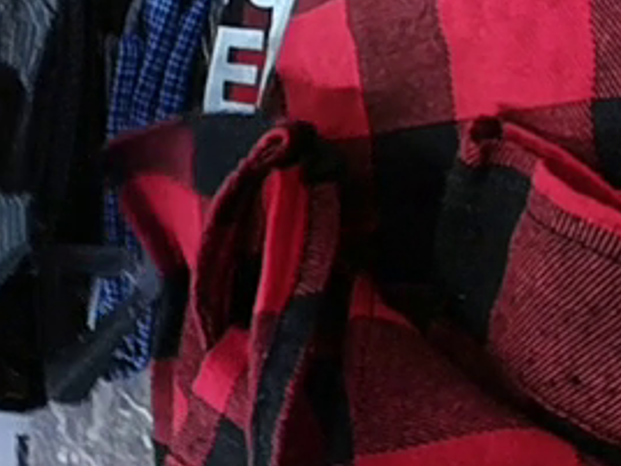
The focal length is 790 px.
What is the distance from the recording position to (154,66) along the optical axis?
14.56 inches

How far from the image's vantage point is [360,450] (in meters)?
0.136

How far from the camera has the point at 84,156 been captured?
0.382 m

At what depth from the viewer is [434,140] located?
17.9cm

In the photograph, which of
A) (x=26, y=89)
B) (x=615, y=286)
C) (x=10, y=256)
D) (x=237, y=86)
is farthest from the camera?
(x=26, y=89)

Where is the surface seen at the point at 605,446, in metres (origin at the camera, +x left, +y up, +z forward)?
(-0.050, -0.037, 0.125)

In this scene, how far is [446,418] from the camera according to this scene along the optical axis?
135 mm

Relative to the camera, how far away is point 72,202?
385mm

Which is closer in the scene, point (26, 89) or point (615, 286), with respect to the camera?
point (615, 286)

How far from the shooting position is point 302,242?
16.6 cm

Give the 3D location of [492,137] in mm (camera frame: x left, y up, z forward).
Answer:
(-36, 19, 155)

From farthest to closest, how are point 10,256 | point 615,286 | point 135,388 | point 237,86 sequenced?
point 135,388
point 237,86
point 10,256
point 615,286

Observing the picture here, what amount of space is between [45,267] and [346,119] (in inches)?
6.38

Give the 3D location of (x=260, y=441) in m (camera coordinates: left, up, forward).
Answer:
(0.009, -0.038, 0.143)

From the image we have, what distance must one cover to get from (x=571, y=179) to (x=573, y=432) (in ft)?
0.146

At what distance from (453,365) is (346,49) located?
9.0 cm

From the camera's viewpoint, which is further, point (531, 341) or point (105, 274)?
point (105, 274)

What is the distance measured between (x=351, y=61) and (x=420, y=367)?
93mm

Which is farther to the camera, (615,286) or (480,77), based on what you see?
(480,77)

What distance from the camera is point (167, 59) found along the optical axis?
37.2 cm

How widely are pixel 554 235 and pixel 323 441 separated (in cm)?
5.5

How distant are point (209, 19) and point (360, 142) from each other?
184 mm

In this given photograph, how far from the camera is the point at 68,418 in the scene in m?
0.551
